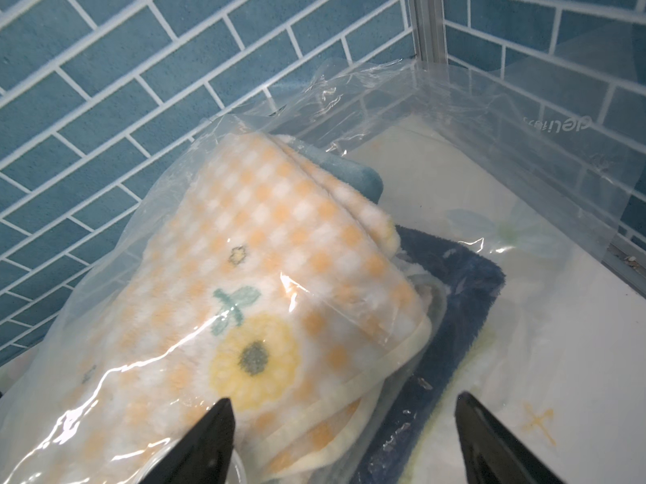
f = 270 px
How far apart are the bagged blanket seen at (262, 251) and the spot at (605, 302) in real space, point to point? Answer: 267 millimeters.
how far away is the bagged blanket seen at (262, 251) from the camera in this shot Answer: 175 millimeters.
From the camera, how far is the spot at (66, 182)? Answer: 397 millimeters.
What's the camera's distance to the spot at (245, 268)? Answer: 175 millimeters.
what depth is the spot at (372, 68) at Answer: 378 millimeters.
